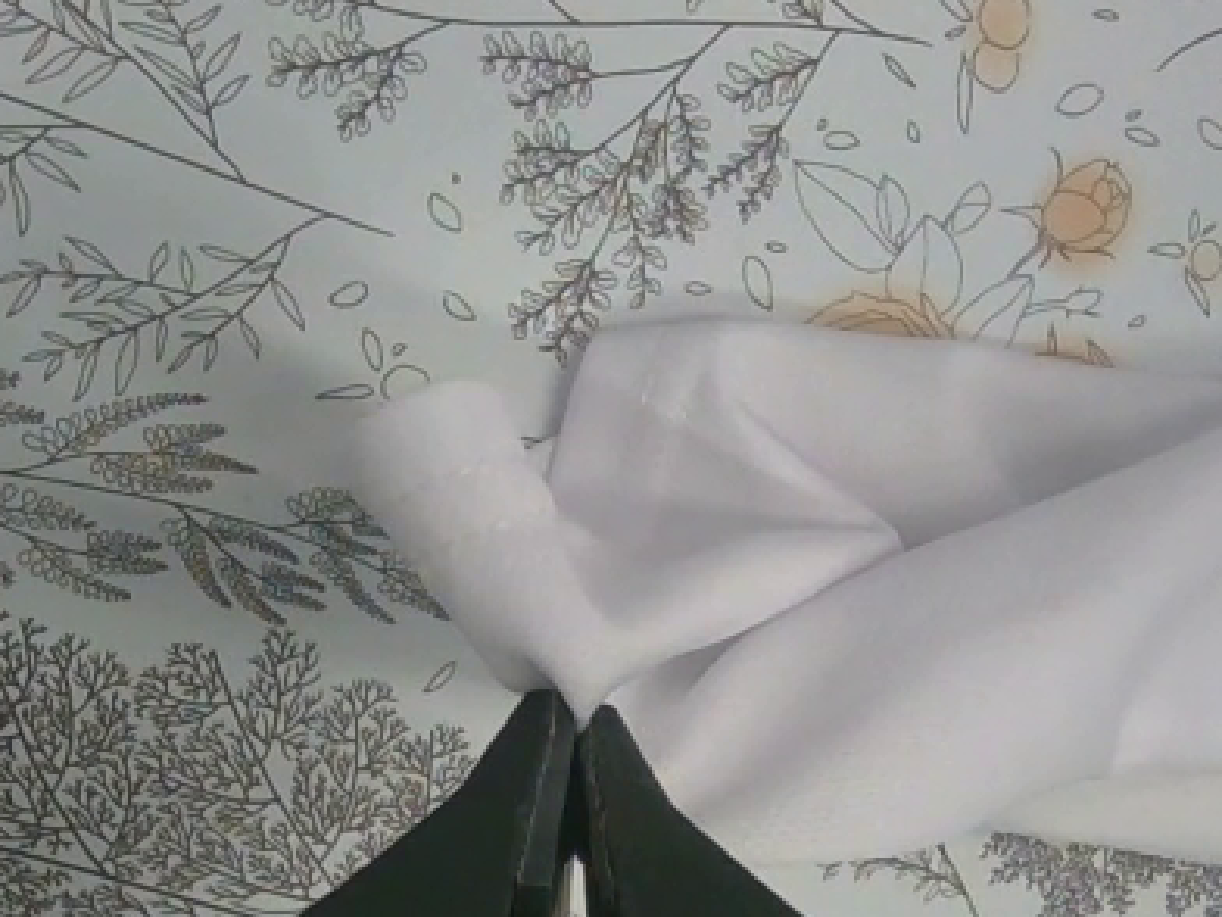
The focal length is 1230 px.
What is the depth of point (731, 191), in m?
0.21
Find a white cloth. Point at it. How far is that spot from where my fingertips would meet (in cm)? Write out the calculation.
Where the fingertips would meet: at (569, 727), depth ≈ 14.9 cm
White cloth: at (893, 591), depth ≈ 21.1 cm
Ahead = object depth - fingertip depth = 21.1 - 14.9 = 6.2 cm
Right of the fingertips ≈ 5.5 cm
Down from the fingertips ≈ -1.6 cm
Straight-line distance = √(ahead² + right² + down²) = √(6.2² + 5.5² + (-1.6)²) = 8.4 cm
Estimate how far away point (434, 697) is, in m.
0.22
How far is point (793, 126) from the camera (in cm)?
21.2
